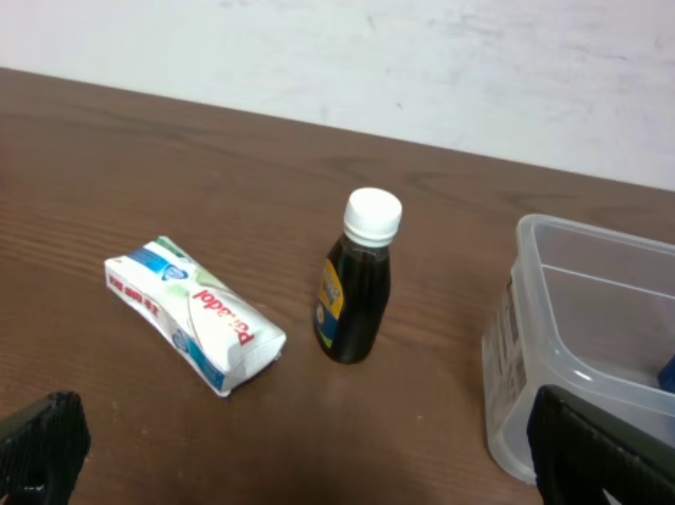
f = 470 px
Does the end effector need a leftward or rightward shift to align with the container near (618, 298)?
right
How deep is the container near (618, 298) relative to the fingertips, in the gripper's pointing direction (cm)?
18.1cm
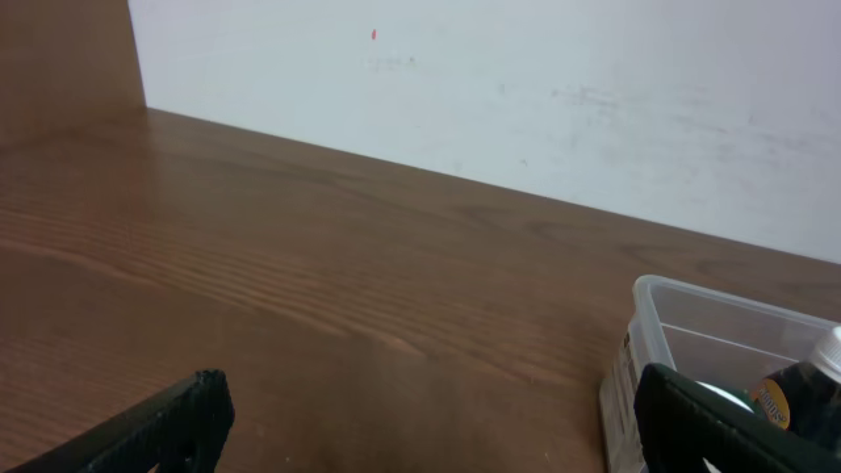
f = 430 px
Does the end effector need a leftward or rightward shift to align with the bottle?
right
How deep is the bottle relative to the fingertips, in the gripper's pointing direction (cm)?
10.4cm
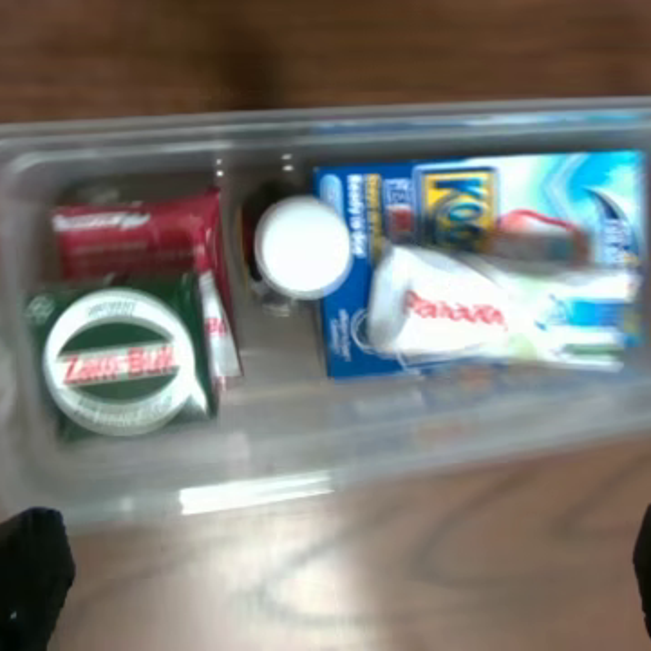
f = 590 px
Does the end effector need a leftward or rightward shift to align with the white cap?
left
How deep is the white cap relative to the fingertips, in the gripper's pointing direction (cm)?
11.8cm
